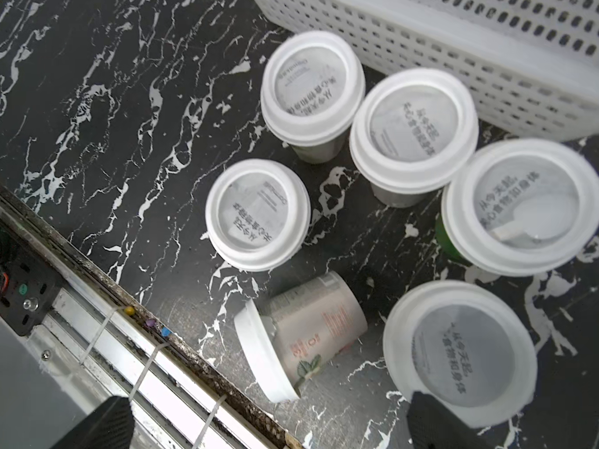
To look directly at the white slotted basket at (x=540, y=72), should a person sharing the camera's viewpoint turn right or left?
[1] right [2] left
[1]
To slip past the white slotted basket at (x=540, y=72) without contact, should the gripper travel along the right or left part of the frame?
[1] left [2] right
[1]
